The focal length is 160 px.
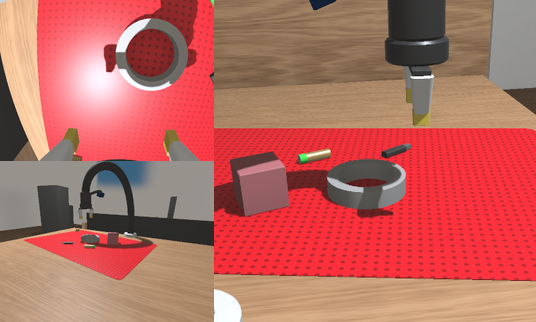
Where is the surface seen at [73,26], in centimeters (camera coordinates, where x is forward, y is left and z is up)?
(23.6, 5.3, 8.5)

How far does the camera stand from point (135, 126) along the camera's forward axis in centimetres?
27.8

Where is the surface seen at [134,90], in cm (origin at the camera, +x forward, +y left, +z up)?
(25.7, -4.6, -1.7)

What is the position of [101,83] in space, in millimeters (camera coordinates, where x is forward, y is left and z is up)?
(260, 8, -5)

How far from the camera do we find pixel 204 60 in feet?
0.736

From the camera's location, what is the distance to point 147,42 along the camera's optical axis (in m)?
0.230

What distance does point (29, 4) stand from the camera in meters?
0.232

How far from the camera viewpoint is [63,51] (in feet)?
0.822

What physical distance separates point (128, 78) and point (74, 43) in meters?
0.101

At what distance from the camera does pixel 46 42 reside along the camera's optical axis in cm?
24.9

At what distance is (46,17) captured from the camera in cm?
23.5

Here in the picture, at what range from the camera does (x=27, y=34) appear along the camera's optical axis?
0.819ft

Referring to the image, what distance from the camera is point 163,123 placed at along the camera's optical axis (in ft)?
0.885
